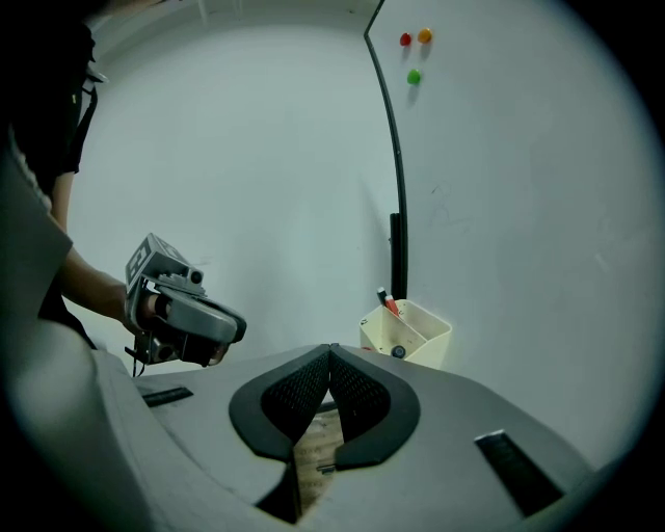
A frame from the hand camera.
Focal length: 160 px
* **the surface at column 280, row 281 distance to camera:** 66.4 centimetres
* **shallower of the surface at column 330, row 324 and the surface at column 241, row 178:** the surface at column 241, row 178
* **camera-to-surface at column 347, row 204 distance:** 68.6 centimetres
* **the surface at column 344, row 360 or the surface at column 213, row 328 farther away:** the surface at column 213, row 328
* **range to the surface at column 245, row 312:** 64.3 centimetres
